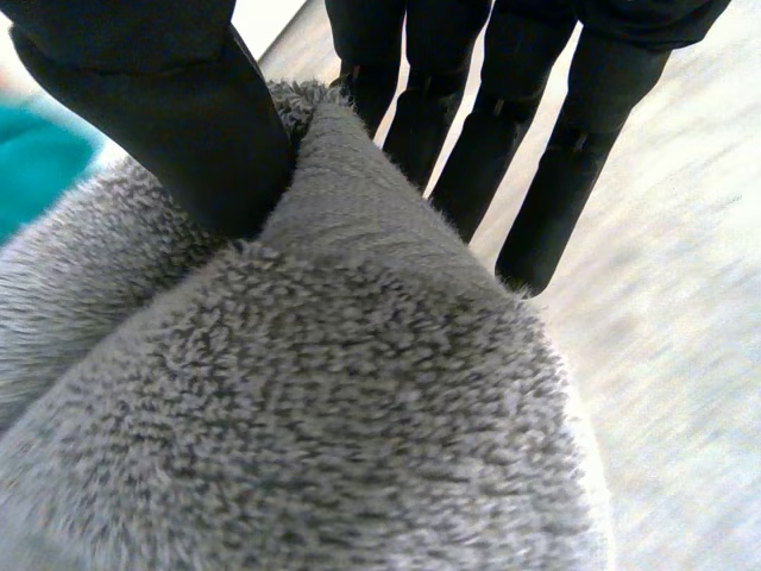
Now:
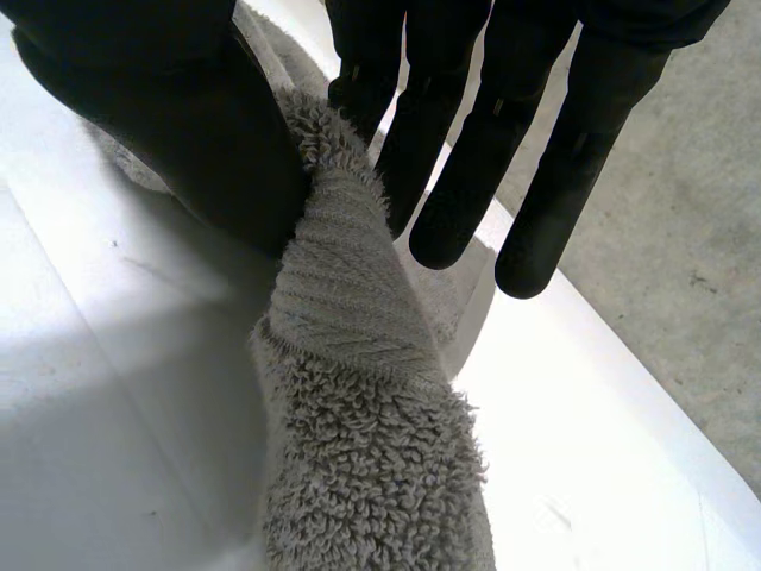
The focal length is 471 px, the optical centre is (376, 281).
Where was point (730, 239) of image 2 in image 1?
out of view
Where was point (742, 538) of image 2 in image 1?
out of view
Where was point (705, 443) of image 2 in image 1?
out of view
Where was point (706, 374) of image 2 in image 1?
out of view
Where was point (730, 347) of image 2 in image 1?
out of view
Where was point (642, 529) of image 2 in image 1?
out of view
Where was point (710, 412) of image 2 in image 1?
out of view
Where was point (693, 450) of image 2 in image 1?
out of view
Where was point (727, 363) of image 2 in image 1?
out of view
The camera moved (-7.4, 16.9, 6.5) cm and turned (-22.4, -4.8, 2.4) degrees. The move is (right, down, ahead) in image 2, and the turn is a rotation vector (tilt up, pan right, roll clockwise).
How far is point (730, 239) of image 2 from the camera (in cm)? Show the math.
Match in image 1: out of view, so can't triangulate
Depth by eye ≈ 49.1 cm
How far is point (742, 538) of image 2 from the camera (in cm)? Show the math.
Match in image 1: out of view, so can't triangulate
Depth by eye ≈ 38.6 cm
